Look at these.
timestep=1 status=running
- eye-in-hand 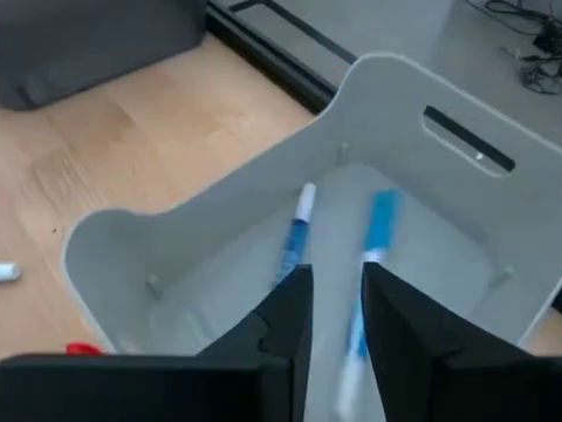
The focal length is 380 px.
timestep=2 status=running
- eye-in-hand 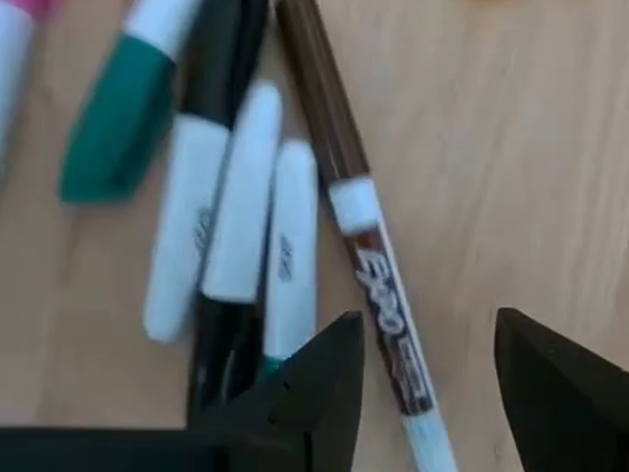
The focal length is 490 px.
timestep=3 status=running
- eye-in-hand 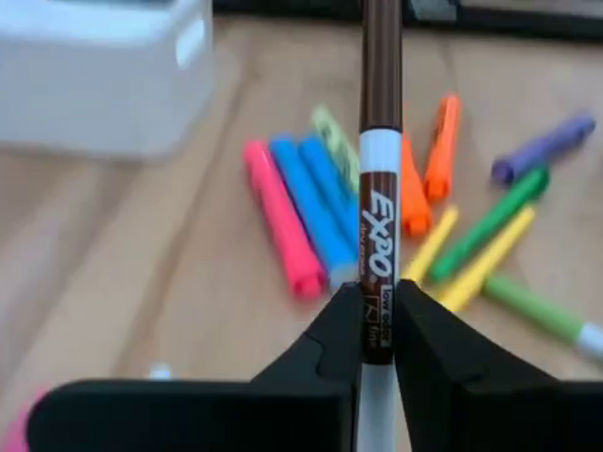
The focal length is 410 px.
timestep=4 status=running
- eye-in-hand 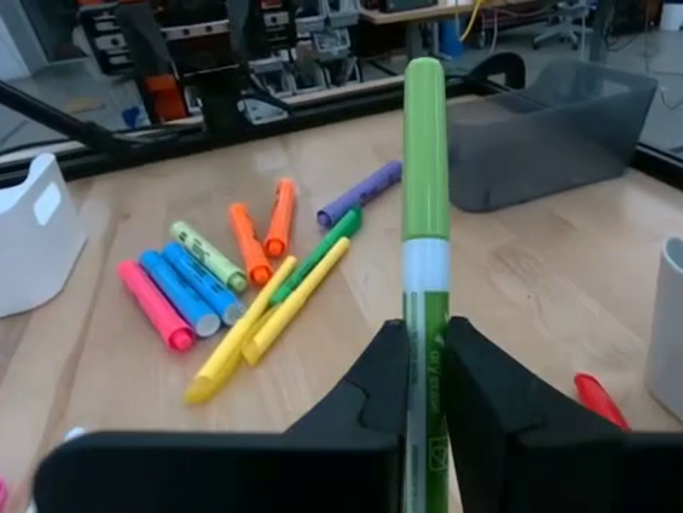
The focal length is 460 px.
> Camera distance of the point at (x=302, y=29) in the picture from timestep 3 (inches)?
About 17.9in.
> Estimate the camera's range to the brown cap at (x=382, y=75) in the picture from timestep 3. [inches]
About 4.0in.
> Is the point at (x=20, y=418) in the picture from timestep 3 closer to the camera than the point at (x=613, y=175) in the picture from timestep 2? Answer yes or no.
No.
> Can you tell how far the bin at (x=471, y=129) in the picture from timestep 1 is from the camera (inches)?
About 7.5in.
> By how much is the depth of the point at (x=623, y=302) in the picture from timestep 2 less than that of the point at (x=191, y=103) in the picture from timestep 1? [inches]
6.3in.
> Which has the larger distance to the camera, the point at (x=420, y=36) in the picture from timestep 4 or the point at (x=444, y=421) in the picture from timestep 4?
The point at (x=420, y=36) in the picture from timestep 4.
